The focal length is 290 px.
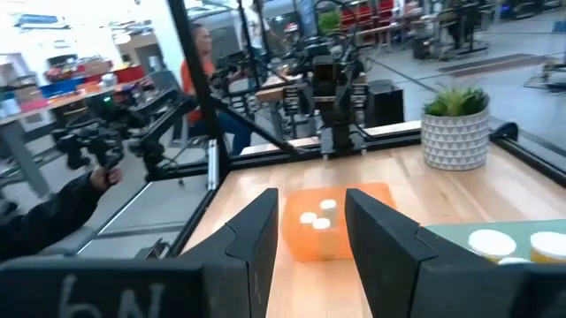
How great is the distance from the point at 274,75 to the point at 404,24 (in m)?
3.813

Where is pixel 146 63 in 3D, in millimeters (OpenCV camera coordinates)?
(-2206, -1578, 4627)

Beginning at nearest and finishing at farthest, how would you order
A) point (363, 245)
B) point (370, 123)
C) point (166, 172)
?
point (363, 245)
point (166, 172)
point (370, 123)

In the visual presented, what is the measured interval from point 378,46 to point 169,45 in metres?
3.659

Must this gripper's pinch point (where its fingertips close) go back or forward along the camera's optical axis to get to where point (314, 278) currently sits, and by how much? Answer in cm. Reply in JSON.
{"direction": "forward", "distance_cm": 33.0}

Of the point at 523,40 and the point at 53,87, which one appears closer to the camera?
the point at 53,87

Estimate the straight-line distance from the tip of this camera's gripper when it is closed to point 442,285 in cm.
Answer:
6.1

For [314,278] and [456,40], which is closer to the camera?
[314,278]

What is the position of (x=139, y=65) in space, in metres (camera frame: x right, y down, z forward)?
(-2.103, -1.391, 4.190)

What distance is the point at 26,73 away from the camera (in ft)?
11.598

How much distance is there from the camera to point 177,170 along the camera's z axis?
94.0 cm

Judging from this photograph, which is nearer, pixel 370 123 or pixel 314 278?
pixel 314 278

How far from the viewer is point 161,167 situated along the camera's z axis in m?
0.944

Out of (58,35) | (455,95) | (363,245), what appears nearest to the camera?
(363,245)

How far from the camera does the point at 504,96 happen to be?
3294mm

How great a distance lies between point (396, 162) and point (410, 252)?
2.342ft

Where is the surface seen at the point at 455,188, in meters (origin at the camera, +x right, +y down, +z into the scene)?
(0.350, 0.057, 0.573)

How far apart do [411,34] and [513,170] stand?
17.504 feet

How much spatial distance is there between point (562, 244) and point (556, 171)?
30.3 centimetres

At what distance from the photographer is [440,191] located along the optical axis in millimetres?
577

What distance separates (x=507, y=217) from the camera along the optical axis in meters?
0.472

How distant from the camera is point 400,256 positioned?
0.066 meters

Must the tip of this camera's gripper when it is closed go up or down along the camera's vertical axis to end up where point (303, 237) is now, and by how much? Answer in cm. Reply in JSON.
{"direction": "down", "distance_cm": 10.3}

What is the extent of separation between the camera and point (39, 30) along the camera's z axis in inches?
148.02

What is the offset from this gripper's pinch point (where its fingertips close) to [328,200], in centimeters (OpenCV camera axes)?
(7.3, 5.3, 40.6)

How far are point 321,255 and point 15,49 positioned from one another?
185.89 inches

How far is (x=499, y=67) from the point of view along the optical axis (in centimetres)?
400.8
